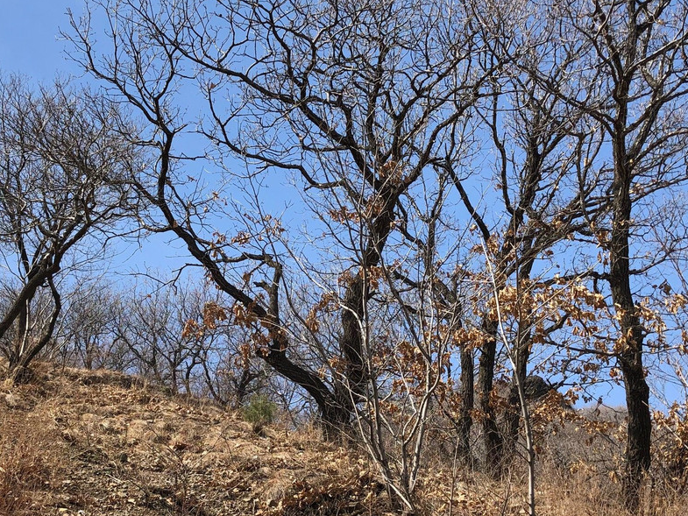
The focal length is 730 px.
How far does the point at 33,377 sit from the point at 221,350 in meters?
13.1

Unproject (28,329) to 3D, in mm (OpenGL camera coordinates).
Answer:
(-5161, -1174, -11602)

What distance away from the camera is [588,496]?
8.00 meters

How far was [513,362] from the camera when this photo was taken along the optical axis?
13.4ft

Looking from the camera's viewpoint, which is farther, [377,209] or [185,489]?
[185,489]

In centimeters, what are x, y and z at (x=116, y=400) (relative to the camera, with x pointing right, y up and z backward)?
(-352, -221, -1098)

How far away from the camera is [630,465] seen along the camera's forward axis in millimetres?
8942

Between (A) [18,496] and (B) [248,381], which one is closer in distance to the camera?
(A) [18,496]

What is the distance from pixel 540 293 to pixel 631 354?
2.50m

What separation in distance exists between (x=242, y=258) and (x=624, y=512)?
19.6 ft

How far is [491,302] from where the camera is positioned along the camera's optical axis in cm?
683

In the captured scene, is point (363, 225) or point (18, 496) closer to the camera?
point (363, 225)

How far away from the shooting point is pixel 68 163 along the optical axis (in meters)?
11.2

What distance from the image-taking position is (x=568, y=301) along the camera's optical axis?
784 centimetres

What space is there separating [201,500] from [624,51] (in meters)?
7.47

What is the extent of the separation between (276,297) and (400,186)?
16.3 feet

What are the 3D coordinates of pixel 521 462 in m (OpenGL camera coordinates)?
(2.34, -2.70, -9.61)

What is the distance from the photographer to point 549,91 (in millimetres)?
9303

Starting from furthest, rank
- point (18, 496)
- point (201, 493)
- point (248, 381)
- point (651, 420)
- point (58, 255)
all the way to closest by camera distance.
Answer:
1. point (248, 381)
2. point (58, 255)
3. point (651, 420)
4. point (201, 493)
5. point (18, 496)

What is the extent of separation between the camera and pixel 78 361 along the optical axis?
56.1ft

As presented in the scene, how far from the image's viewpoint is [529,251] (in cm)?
848

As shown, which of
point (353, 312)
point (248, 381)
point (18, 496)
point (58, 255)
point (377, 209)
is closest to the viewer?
point (353, 312)

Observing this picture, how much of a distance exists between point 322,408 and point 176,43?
19.1 ft
